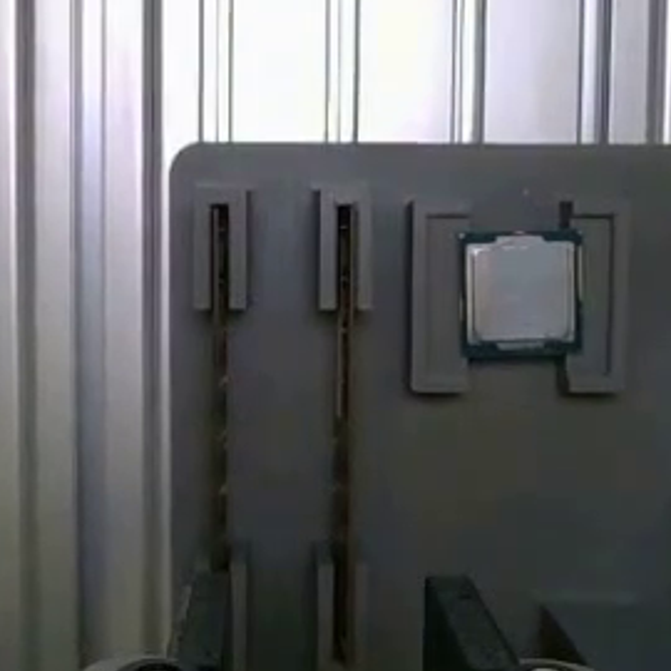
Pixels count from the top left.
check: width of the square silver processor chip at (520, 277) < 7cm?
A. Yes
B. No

A.

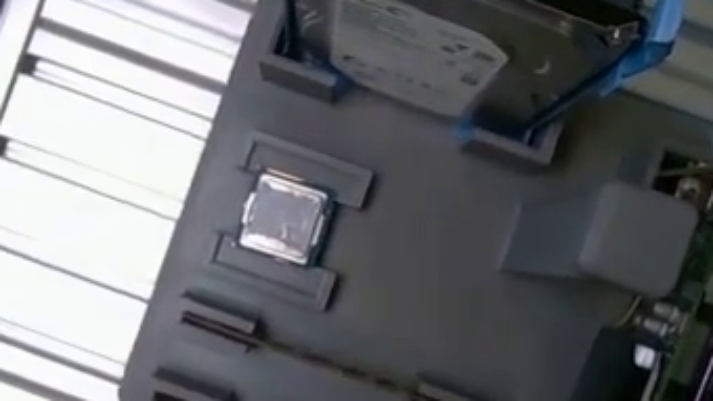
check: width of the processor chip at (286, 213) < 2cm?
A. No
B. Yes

A.

